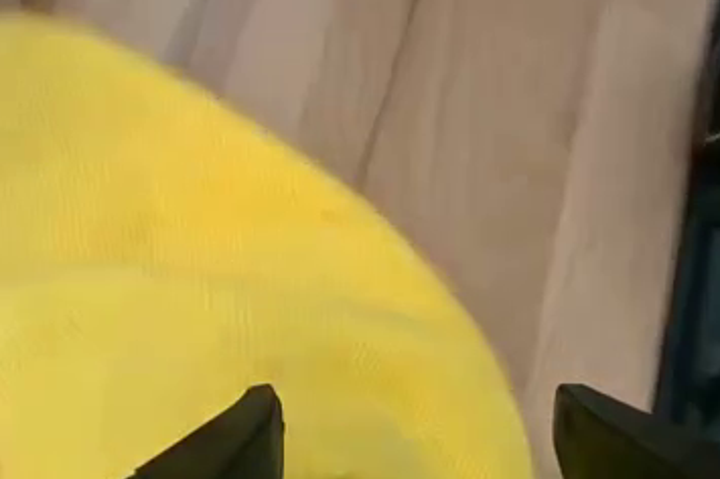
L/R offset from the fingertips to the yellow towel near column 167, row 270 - Left: 6.0 centimeters
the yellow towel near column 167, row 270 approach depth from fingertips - 7.1 centimeters
